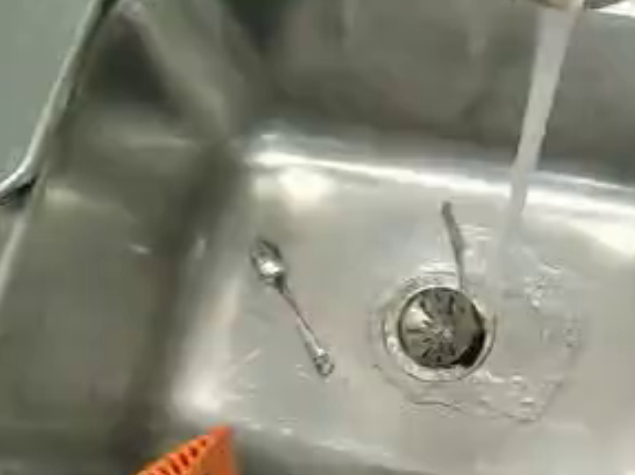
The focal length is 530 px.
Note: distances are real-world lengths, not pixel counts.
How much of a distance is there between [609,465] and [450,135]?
0.33 metres

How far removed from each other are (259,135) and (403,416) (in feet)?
1.00

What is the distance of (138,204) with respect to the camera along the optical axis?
1.469ft

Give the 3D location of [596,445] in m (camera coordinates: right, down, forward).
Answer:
(0.245, 0.184, 0.404)

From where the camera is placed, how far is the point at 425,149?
50.9cm

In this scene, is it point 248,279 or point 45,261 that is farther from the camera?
point 248,279

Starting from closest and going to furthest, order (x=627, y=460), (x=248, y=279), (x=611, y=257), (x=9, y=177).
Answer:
(x=9, y=177), (x=627, y=460), (x=611, y=257), (x=248, y=279)

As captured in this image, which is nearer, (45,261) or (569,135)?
(45,261)

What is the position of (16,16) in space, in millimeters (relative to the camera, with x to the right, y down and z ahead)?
(-200, -148, 437)

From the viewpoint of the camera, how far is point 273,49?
472 mm

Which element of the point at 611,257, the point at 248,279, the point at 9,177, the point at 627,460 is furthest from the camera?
the point at 248,279

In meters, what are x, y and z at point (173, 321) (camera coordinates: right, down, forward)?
(-0.129, 0.080, 0.516)

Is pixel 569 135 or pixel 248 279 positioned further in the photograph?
pixel 248 279

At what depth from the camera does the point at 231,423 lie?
1.644 feet

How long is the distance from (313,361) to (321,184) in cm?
17.8

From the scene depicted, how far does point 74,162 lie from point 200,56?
139 mm

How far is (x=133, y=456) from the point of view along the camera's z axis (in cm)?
45.1

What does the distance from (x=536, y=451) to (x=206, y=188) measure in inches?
15.31

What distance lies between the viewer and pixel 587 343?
44.2 centimetres

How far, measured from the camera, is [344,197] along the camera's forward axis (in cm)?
54.4

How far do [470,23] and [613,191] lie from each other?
0.21 metres

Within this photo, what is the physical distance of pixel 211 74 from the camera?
19.21 inches

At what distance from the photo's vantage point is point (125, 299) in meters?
0.45
